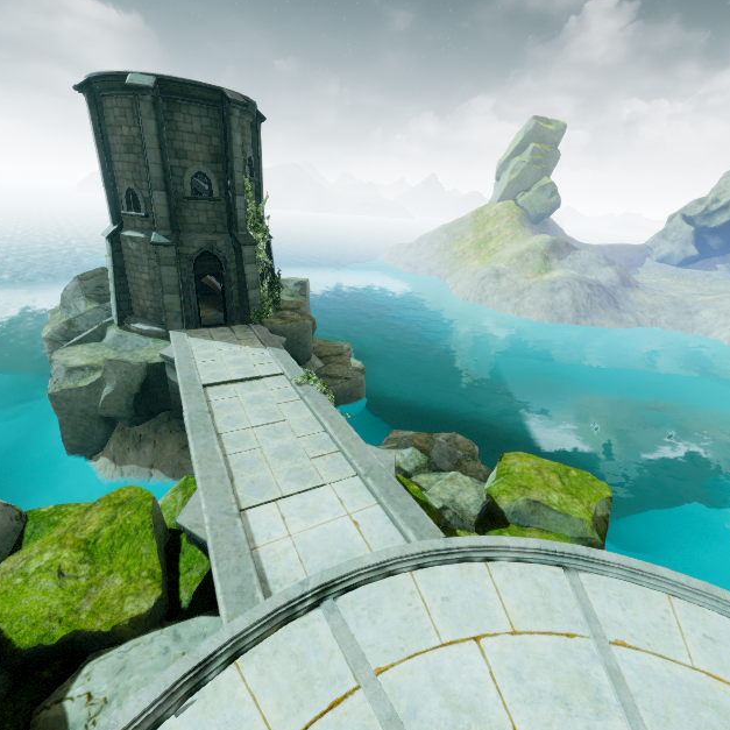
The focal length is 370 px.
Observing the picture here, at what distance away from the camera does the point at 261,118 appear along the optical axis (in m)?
18.4

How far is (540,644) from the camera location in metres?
5.77

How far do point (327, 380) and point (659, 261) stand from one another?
6804 centimetres

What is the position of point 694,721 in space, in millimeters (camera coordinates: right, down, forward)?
(4441, 4804, 5000)

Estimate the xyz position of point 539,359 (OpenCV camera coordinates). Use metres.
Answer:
(18.00, -0.57, 38.34)

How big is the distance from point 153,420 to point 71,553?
10.1 m

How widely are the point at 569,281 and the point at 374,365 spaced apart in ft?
80.7

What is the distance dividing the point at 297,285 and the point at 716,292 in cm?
5873

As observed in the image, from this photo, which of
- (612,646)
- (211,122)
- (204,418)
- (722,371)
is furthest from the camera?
(722,371)

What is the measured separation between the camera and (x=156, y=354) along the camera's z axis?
623 inches

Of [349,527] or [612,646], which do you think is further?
[349,527]

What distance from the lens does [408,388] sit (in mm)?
39579

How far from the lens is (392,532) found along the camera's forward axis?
25.1ft

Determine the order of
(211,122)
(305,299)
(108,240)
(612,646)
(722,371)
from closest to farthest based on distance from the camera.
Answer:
(612,646) → (211,122) → (108,240) → (305,299) → (722,371)

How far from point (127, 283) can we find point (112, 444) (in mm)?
7571

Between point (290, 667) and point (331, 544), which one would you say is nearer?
point (290, 667)

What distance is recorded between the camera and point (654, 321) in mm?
42635

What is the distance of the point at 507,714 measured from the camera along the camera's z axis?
195 inches

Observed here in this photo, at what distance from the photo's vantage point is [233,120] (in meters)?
15.7

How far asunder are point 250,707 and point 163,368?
43.8 ft

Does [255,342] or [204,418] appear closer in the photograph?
[204,418]

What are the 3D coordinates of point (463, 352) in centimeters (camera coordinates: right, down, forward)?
(1110, -140, 4170)

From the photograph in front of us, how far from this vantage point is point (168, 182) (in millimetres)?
15307
